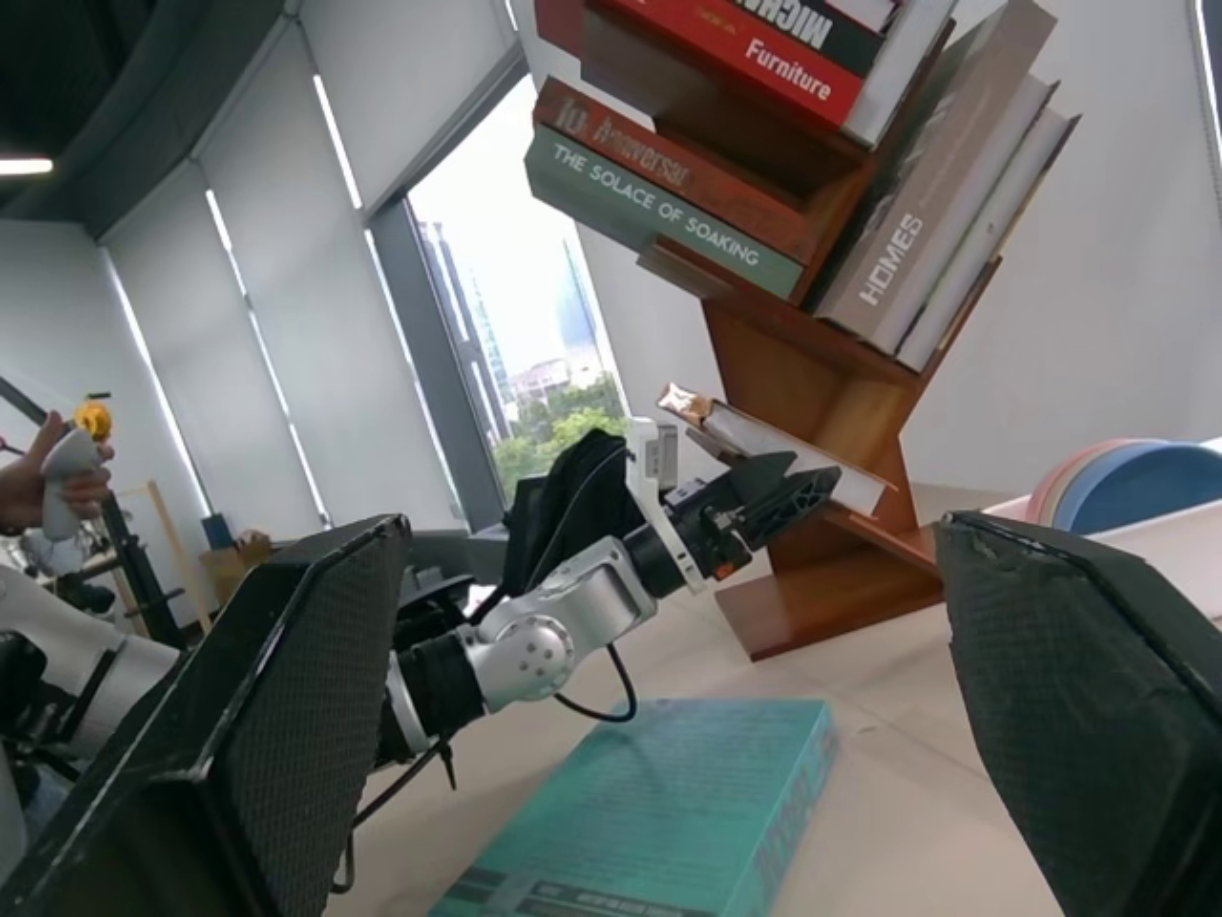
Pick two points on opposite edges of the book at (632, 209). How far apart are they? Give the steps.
True size ≈ 21.8 cm
Endpoints: (527, 154), (790, 294)
Size in the image = √((790 - 527)² + (294 - 154)²) = 298 px
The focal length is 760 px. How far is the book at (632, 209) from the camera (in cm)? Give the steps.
Distance = focal length · true size / size in the image = 760 · 21.8 / 298 = 55.6 cm
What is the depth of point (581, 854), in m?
0.424
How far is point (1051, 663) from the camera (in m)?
0.075
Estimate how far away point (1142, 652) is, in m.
0.065
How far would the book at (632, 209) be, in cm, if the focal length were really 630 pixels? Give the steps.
Distance = focal length · true size / size in the image = 630 · 21.8 / 298 = 46.1 cm
